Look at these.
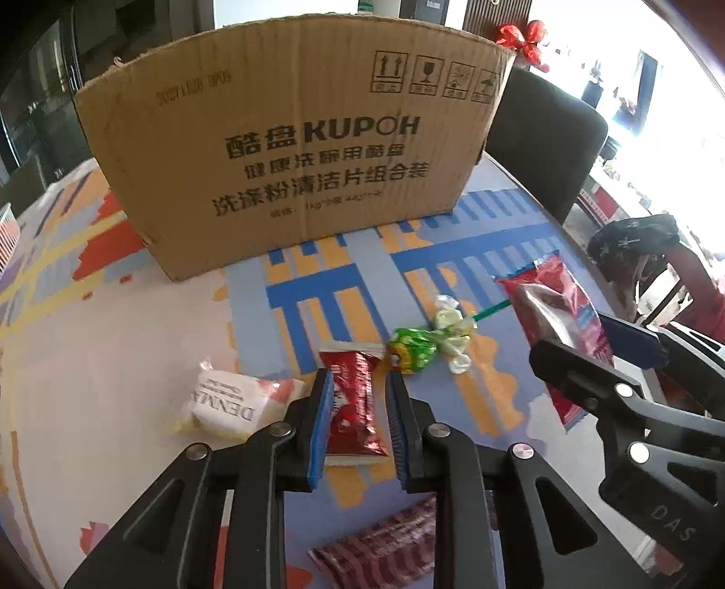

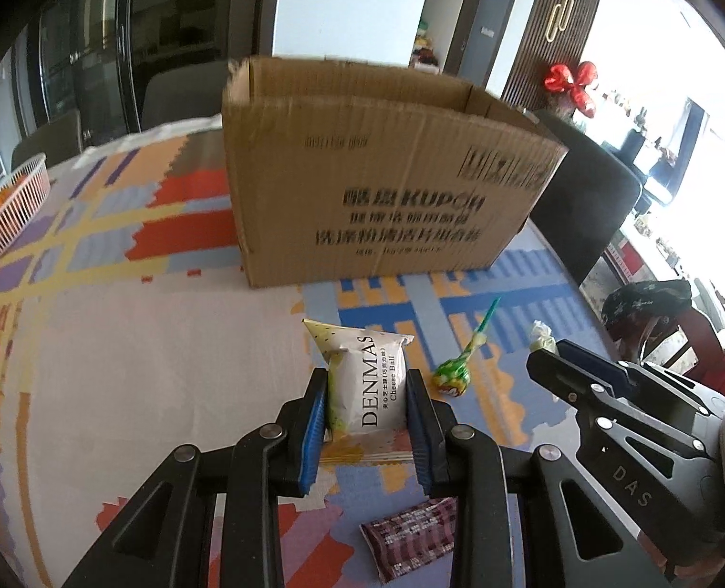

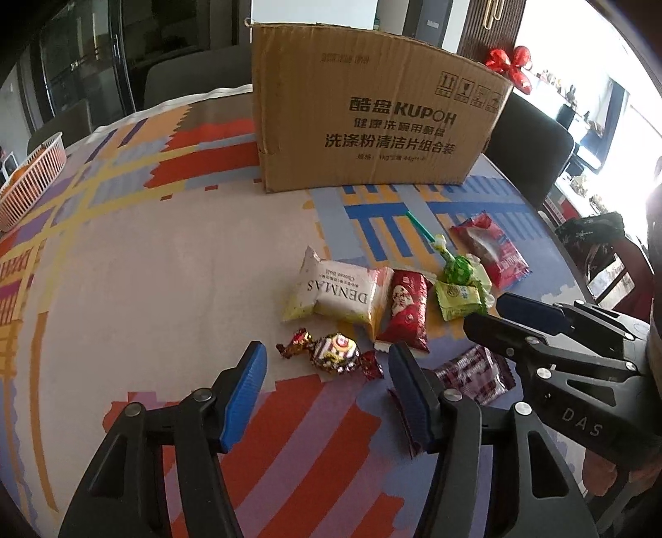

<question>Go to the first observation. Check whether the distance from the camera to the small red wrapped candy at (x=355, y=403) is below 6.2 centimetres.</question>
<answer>no</answer>
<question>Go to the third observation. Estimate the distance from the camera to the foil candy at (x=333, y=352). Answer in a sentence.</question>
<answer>From where the picture was taken, the foil candy at (x=333, y=352) is about 13.1 centimetres away.</answer>
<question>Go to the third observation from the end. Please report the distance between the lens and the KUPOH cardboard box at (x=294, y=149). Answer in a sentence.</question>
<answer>The distance between the lens and the KUPOH cardboard box at (x=294, y=149) is 12.1 centimetres.</answer>
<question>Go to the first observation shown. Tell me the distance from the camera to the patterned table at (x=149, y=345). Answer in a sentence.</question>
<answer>The patterned table at (x=149, y=345) sits 14.5 centimetres from the camera.</answer>
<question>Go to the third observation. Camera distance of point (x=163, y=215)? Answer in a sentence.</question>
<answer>From the look of it, point (x=163, y=215) is 19.7 centimetres from the camera.</answer>
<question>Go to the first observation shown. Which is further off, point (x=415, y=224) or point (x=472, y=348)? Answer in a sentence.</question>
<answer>Between point (x=472, y=348) and point (x=415, y=224), the one that lies farther from the camera is point (x=415, y=224).</answer>
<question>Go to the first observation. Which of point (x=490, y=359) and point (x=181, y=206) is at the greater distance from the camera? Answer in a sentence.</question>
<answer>From the camera's viewpoint, the farther of point (x=490, y=359) and point (x=181, y=206) is point (x=490, y=359).</answer>
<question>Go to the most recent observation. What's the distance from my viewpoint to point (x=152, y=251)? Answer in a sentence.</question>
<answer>Seen from the camera, point (x=152, y=251) lies at a depth of 17.5 centimetres.</answer>
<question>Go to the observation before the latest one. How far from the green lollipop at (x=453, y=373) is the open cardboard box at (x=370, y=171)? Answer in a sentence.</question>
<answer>The green lollipop at (x=453, y=373) lies at a distance from the open cardboard box at (x=370, y=171) of about 13.7 centimetres.</answer>
